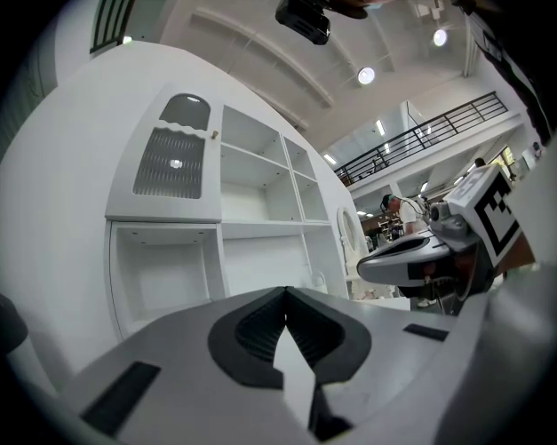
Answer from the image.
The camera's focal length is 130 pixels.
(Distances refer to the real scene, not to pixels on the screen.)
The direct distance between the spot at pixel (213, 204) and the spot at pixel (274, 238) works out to 510mm.
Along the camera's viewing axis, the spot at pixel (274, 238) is 823mm out.
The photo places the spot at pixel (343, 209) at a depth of 1708mm.
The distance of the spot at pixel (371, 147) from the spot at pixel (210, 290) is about 7833mm.
